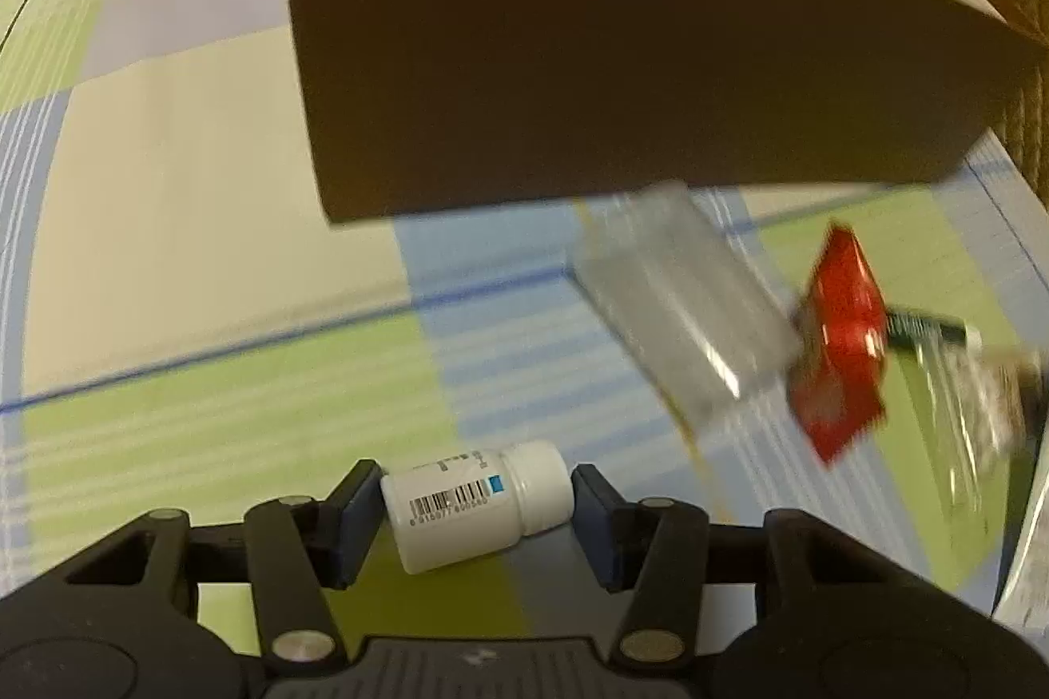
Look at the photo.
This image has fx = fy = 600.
Prompt: Asked to hand over the right-hand one of the two as seen in the picture, which would you give, the red snack packet @ (832, 387) or the small white pill bottle @ (472, 503)?
Options: the red snack packet | the small white pill bottle
Response: the red snack packet

Prompt: Quick one: tapping the red snack packet @ (832, 387) to move it farther from the small white pill bottle @ (472, 503). right or left side, as seen in the image?
Options: left | right
Response: left

Prompt: If objects in the photo were listed from top to bottom, which of the red snack packet @ (832, 387) or the small white pill bottle @ (472, 503) would come later?
Options: the small white pill bottle | the red snack packet
Response: the small white pill bottle

